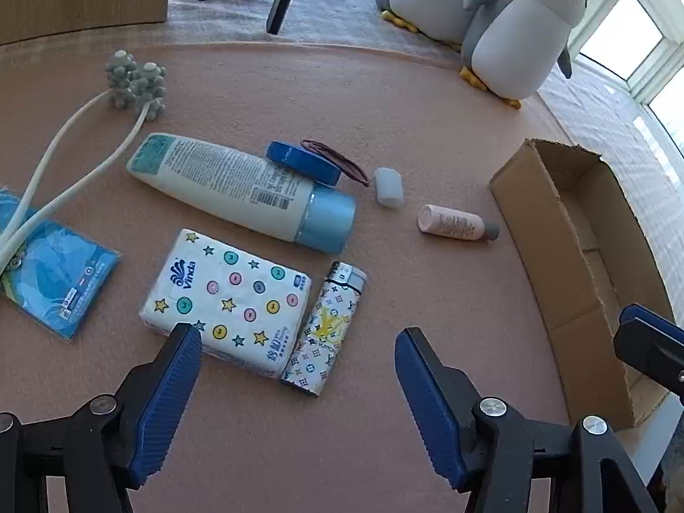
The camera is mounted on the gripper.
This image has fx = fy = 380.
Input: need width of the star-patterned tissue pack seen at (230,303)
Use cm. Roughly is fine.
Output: Approx. 7 centimeters.
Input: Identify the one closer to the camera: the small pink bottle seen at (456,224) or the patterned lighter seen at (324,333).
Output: The patterned lighter.
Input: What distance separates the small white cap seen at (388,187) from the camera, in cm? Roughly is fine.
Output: Approx. 27 centimeters.
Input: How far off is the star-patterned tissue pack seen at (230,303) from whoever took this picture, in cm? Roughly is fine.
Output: Approx. 18 centimeters.
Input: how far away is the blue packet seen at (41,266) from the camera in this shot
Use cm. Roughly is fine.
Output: Approx. 18 centimeters.
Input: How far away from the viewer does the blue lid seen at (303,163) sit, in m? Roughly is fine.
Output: Approx. 0.22 meters.
